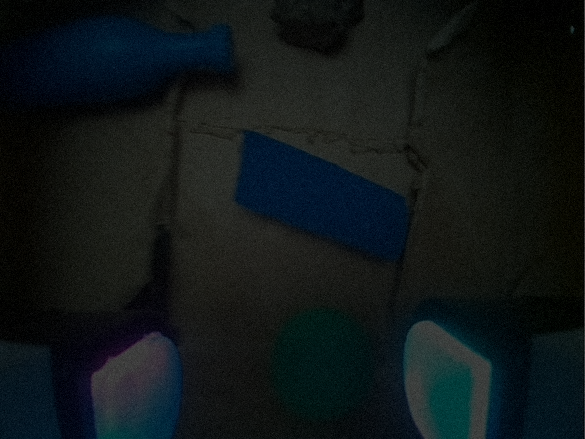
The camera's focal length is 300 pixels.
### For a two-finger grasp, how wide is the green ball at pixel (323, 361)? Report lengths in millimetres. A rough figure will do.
39

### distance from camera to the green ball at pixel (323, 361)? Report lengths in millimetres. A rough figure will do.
107

